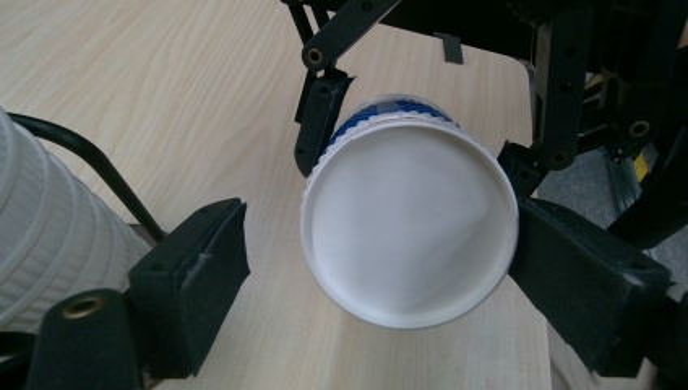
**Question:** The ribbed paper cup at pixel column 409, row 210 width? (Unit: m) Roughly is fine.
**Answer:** 0.05 m

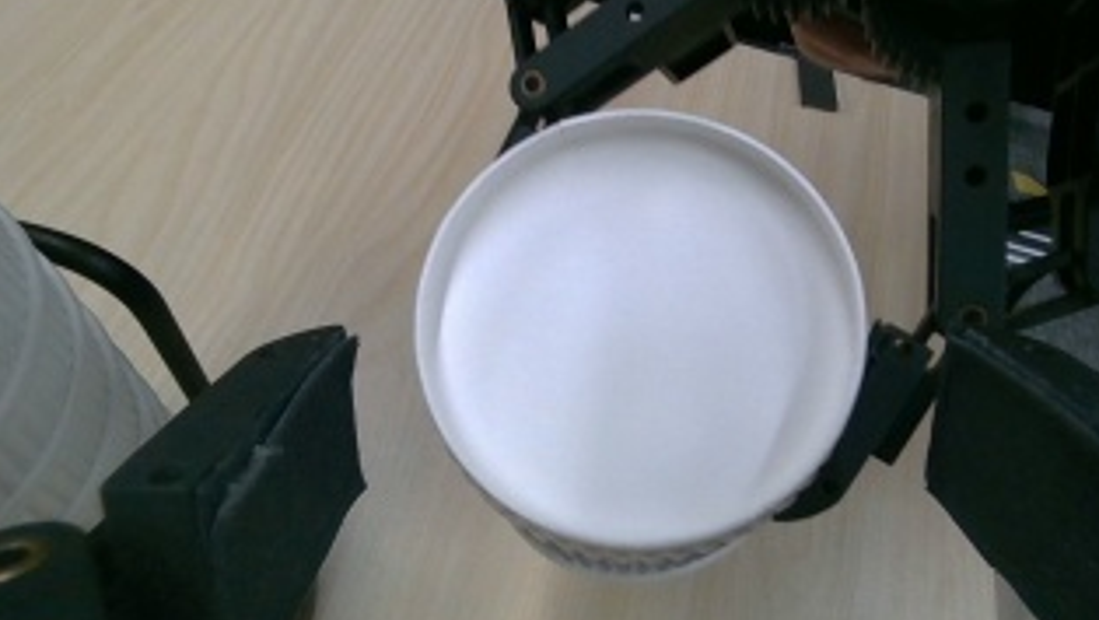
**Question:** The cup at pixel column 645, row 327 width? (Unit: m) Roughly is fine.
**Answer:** 0.06 m

